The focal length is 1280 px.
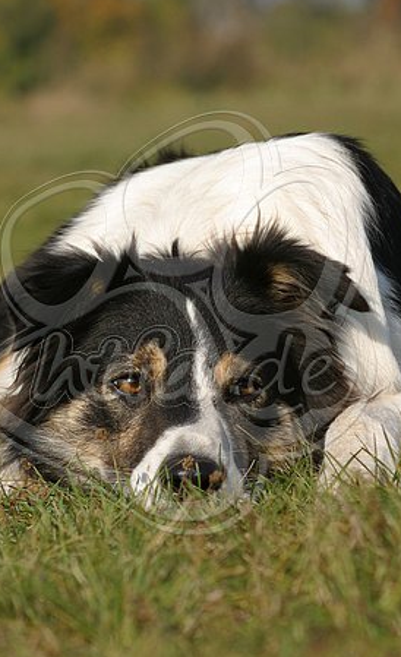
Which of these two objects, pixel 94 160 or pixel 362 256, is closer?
pixel 362 256

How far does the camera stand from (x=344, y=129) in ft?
76.7

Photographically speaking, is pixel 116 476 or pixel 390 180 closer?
pixel 116 476

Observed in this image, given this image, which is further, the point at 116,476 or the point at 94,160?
the point at 94,160

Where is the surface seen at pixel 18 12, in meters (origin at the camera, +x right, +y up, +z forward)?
(-7.32, 12.70, 51.34)

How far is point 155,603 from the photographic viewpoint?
3.72 metres

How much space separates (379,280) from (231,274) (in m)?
0.81

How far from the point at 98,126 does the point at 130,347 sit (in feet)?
90.8

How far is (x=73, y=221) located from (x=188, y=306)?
4.71 ft

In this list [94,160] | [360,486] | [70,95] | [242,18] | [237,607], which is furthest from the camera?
[242,18]

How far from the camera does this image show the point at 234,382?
4910 mm

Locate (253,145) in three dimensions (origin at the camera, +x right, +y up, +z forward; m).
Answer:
(0.26, 0.88, 6.18)

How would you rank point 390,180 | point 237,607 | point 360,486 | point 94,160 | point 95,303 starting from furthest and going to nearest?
1. point 94,160
2. point 390,180
3. point 95,303
4. point 360,486
5. point 237,607

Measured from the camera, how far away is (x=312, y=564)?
3.77 meters

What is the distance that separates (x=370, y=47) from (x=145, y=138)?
10842 mm

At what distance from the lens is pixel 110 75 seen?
135ft

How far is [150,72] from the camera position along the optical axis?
139ft

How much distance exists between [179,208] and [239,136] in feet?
3.26

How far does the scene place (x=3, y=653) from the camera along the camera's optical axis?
11.9 ft

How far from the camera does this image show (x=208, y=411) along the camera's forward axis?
15.7 feet

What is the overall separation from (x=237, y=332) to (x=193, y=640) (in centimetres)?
167

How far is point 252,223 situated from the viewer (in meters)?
5.51

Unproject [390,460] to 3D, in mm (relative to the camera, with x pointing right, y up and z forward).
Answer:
(716, -498, 4857)
